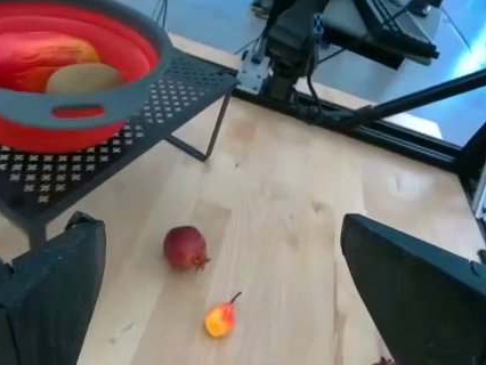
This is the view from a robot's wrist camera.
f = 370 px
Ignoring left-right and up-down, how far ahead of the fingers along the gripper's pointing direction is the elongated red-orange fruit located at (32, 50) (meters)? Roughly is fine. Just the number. 0.23
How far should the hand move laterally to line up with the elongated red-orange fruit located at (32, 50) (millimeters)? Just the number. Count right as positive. -142
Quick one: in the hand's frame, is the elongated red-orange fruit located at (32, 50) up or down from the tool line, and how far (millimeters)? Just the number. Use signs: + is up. 39
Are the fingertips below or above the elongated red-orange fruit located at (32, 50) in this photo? below
